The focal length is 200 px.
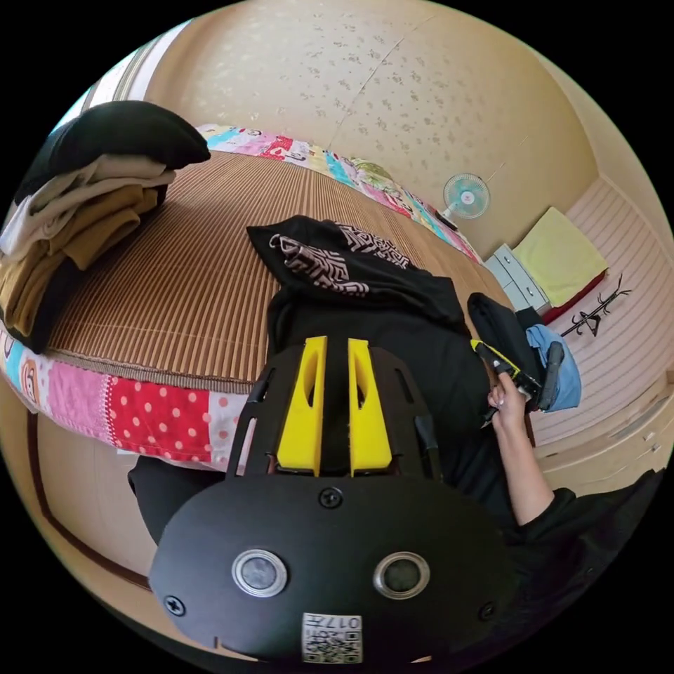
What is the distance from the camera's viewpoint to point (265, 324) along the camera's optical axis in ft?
0.751

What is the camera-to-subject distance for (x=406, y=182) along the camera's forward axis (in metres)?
1.252

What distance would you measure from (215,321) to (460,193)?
1.767m

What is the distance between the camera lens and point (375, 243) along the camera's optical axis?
41.4 cm

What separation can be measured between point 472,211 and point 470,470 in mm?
1686

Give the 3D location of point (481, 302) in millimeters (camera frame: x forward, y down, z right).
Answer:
(513, -129, 433)

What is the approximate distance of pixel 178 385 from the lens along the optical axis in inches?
5.97

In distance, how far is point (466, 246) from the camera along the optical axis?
1.163 m

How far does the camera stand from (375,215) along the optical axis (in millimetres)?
628

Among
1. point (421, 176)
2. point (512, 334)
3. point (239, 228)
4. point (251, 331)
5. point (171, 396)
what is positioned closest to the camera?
point (171, 396)

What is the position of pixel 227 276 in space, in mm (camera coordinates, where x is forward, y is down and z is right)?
(237, -93, -157)

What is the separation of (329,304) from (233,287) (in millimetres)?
136

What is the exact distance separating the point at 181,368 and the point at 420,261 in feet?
2.108

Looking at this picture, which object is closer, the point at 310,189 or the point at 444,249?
the point at 310,189

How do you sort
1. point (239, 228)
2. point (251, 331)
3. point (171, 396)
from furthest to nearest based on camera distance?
1. point (239, 228)
2. point (251, 331)
3. point (171, 396)

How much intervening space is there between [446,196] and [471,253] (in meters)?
0.531

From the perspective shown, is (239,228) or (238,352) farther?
(239,228)

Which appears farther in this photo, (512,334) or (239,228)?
(512,334)

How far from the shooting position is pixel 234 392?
0.178 metres

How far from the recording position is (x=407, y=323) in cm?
34.0

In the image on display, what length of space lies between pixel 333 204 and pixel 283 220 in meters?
0.252

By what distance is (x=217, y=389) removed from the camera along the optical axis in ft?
0.558

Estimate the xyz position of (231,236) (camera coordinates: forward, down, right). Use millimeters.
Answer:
(278, -184, -188)
